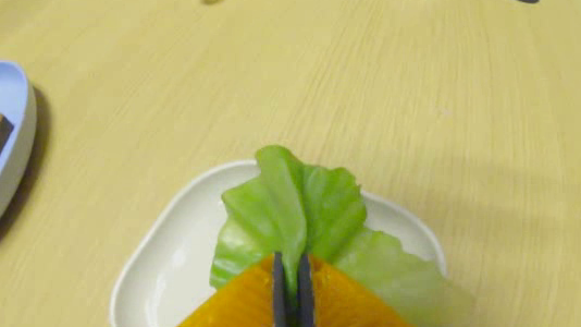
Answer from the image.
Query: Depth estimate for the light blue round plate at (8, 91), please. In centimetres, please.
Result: 23.2 cm
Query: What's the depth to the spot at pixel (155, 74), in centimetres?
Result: 24.9 cm
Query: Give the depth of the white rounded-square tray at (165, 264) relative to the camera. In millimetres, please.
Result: 160 mm
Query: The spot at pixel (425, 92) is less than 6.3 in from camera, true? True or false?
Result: False
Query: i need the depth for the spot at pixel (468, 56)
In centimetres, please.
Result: 22.1 cm
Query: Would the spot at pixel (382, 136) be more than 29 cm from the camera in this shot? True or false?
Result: False
